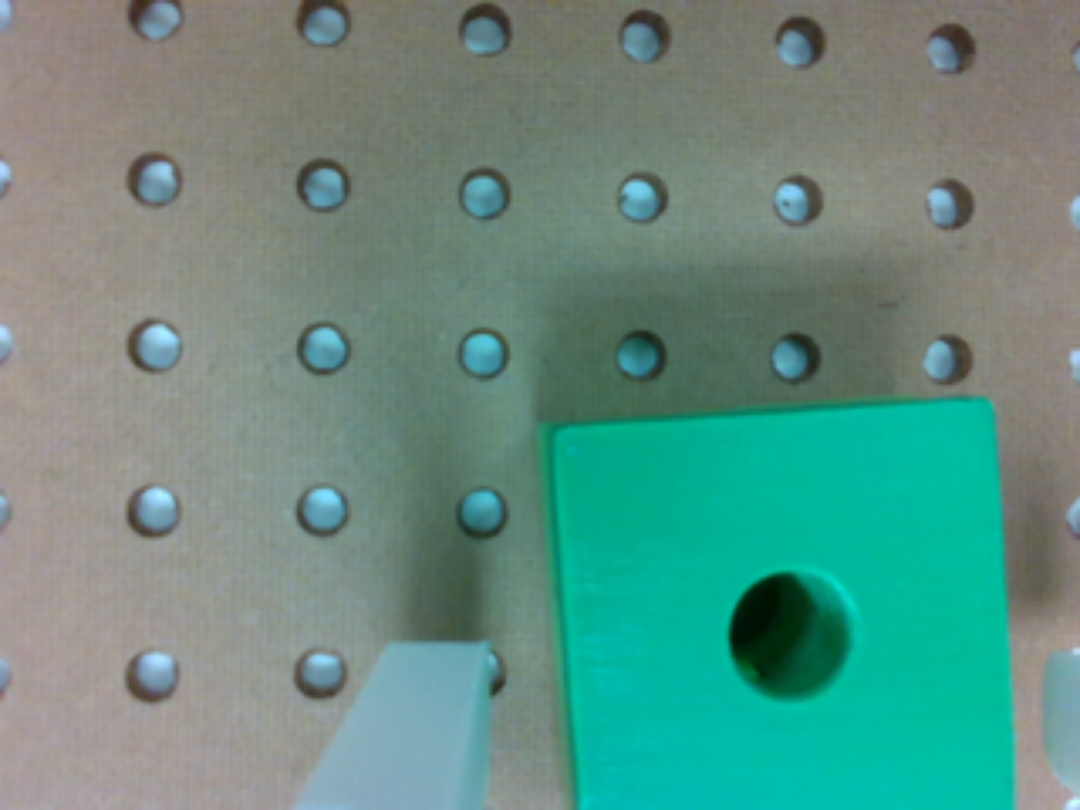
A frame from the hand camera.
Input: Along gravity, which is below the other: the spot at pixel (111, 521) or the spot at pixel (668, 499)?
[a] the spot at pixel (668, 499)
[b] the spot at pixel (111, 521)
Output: b
